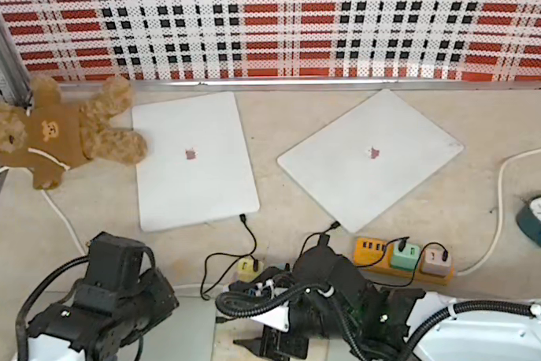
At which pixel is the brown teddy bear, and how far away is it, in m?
(49, 135), 1.047 m
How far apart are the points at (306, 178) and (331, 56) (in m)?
0.319
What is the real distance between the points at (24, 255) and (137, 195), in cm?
21.1
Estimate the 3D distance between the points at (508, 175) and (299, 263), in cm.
57.2
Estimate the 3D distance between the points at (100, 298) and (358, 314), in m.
0.296
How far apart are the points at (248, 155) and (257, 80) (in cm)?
24.3
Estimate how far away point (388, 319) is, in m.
0.647
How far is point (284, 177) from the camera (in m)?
1.083
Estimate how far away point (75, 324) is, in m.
0.605
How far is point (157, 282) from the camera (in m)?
0.775
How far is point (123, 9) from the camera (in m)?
1.145
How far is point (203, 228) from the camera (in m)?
1.021
